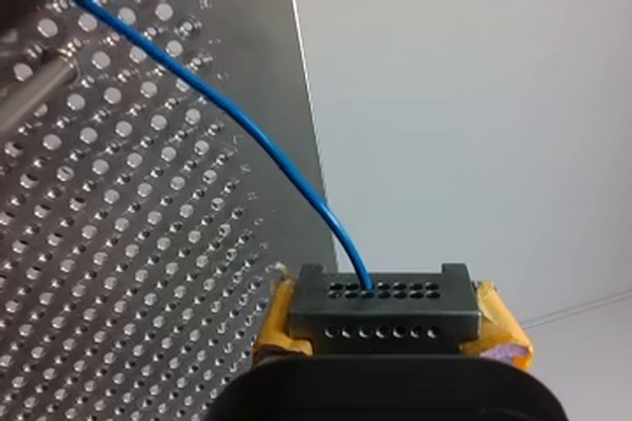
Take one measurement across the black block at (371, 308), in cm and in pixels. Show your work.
Real span ~ 4.0 cm
Edge pixels: (290, 308), (478, 308)
Apparent span = 478 - 290 = 188 px
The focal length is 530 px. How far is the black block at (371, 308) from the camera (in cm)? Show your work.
Distance from the camera = focal length * real span / apparent span = 530 * 4.0 / 188 = 11.3 cm
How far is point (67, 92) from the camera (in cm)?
29.9
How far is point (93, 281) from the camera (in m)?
0.353
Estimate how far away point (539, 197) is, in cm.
128.3
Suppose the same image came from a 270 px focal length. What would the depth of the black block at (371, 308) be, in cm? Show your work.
Distance from the camera = focal length * real span / apparent span = 270 * 4.0 / 188 = 5.7 cm
